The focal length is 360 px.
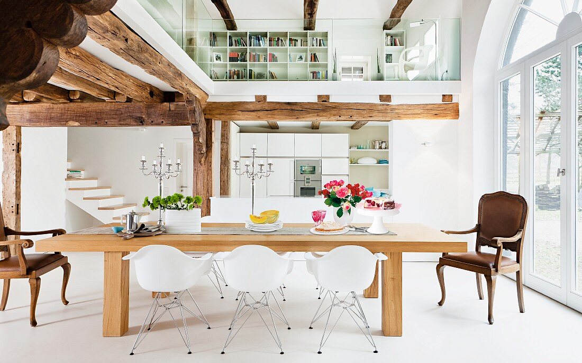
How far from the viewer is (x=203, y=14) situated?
16.5ft

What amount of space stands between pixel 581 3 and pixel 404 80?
2.29m

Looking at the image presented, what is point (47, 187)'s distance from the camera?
585 cm

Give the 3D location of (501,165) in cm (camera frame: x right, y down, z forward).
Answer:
(267, -20, 456)

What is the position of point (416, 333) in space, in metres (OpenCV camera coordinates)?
(0.97, 1.17, 2.79)

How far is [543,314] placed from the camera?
10.4ft

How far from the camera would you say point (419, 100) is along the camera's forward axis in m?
5.34

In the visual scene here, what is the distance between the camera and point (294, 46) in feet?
17.7

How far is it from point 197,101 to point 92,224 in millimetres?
4533

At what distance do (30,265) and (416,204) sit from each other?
15.4 feet

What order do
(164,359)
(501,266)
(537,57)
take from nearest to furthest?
1. (164,359)
2. (501,266)
3. (537,57)

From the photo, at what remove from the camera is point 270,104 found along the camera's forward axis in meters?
5.46

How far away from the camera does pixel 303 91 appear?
5402 millimetres

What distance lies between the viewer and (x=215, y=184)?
592 cm

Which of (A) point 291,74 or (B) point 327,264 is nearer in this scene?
(B) point 327,264

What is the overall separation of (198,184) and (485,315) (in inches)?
159

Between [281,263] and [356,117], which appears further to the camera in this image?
[356,117]

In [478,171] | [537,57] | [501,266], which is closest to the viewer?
[501,266]

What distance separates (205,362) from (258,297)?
1.30 m

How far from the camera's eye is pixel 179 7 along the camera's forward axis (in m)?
4.09

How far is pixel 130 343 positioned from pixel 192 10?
392cm

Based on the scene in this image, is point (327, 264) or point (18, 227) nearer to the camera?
point (327, 264)

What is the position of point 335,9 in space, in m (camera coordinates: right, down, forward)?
(0.84, -3.25, 6.79)
